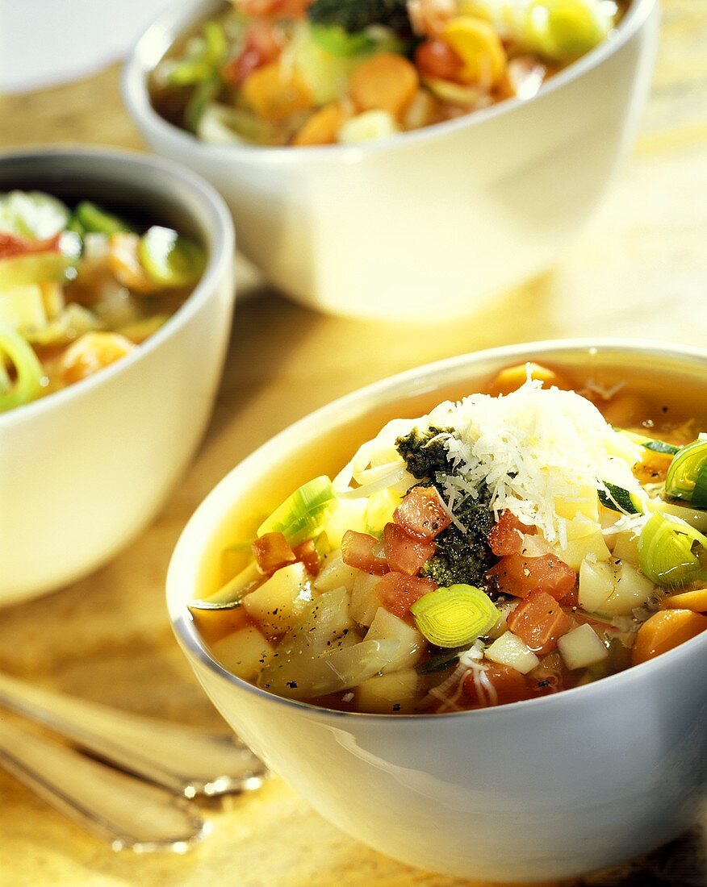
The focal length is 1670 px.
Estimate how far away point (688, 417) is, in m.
0.397
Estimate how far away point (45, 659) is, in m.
0.516
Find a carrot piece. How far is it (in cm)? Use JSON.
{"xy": [383, 83], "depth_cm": 55.9}
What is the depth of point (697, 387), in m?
0.396
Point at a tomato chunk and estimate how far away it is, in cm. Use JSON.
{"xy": [532, 576], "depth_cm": 35.6}
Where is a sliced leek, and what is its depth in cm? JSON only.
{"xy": [455, 615], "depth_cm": 35.0}
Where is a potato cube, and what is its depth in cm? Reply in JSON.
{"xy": [279, 600], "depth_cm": 37.8}
